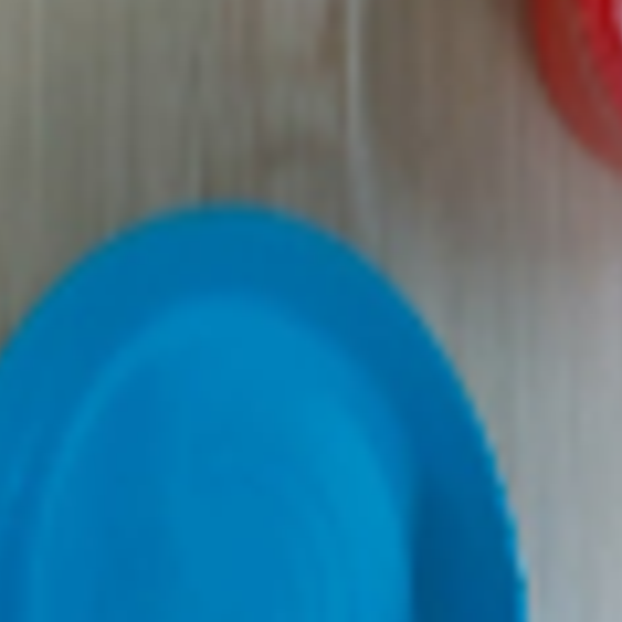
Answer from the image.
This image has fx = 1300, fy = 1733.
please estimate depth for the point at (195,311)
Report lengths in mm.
322
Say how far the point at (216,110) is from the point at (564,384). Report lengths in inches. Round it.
4
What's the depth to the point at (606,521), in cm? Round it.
33
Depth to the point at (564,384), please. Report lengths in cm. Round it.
33
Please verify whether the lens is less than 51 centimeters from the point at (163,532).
yep
